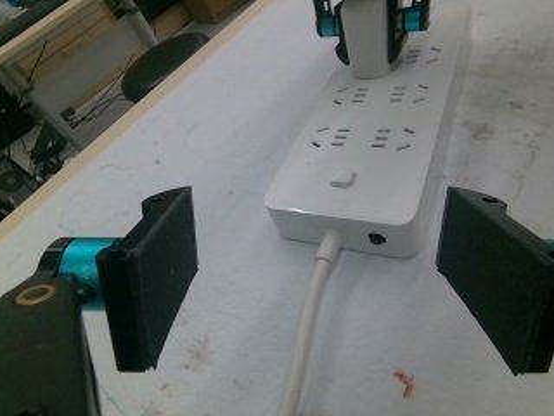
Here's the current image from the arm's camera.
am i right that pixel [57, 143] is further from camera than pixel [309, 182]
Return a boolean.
True
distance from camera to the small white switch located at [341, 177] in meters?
0.203 metres.
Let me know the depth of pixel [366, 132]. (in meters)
0.224 metres.
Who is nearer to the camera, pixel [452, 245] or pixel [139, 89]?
Pixel [452, 245].
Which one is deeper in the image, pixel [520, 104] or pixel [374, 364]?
Pixel [520, 104].
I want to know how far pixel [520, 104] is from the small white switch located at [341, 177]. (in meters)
0.135 metres.
